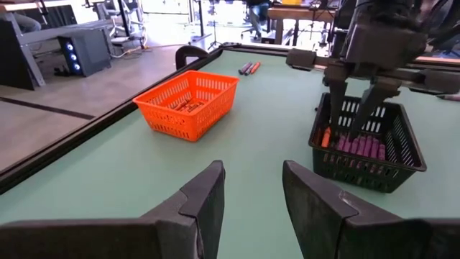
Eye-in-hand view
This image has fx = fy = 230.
Query: Is the orange bin at x=203, y=87 on the gripper's line, within 0.032 meters?
(A) No
(B) Yes
Result: (A)
Query: whats the distance to the purple crayon at x=382, y=147 from the gripper fingers
(A) 0.058 meters
(B) 0.310 meters
(C) 0.178 meters
(D) 0.102 meters
Result: (B)
Query: distance gripper fingertips→the black bin at x=377, y=175?
(A) 0.233 meters
(B) 0.452 meters
Result: (A)
Query: Looking at the image, how far left or right of the fingertips is the pink-purple crayon at x=368, y=146?
(A) left: 0.194 meters
(B) right: 0.194 meters
Result: (B)
Query: If the gripper moves 0.2 meters in the direction it points, is it still short of the orange bin at x=203, y=87, or not?
(A) No
(B) Yes
Result: (B)
Query: Need depth of the pink-purple crayon at x=368, y=146 from the camera.
(A) 0.162 meters
(B) 0.110 meters
(C) 0.238 meters
(D) 0.348 meters
Result: (D)
